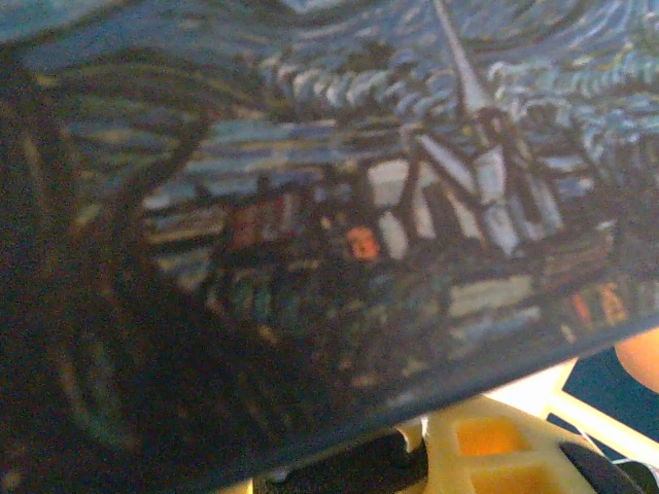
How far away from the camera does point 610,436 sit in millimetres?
637

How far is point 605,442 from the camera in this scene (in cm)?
63.8

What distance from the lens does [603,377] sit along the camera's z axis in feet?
2.192
